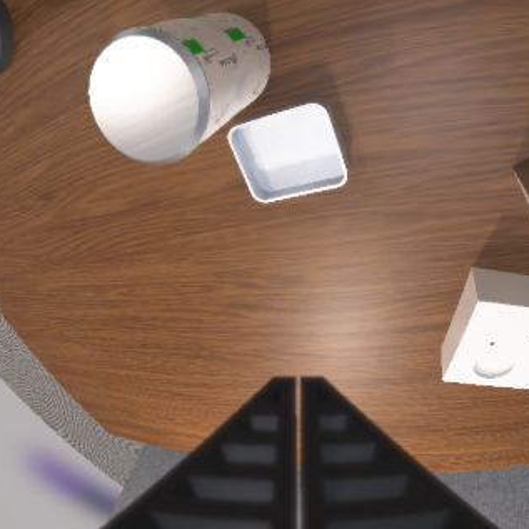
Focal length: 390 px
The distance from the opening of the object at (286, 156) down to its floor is 1.4 cm.
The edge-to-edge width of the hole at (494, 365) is 4.1 cm.
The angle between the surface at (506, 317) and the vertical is 90 degrees.
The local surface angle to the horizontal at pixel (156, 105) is 0 degrees.
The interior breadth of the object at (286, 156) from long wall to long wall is 6.1 cm.
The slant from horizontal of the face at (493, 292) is 90 degrees.
